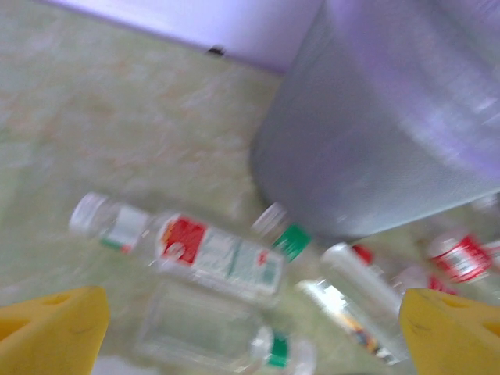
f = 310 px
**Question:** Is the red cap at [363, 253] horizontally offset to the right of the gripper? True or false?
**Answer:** true

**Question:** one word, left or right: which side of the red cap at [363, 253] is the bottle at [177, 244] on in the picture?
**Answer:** left

